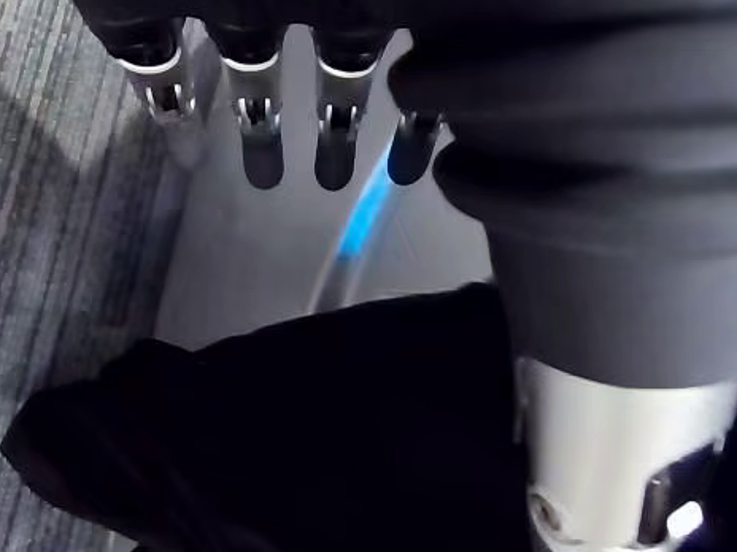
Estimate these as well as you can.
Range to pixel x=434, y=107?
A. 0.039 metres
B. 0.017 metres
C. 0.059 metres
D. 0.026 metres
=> C
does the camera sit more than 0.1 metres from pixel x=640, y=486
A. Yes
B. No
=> B
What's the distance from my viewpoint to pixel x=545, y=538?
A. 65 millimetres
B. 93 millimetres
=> B
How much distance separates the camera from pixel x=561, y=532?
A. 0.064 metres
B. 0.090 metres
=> B
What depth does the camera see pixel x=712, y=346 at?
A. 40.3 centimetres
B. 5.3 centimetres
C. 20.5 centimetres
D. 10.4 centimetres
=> B
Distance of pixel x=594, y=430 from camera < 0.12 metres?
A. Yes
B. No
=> A
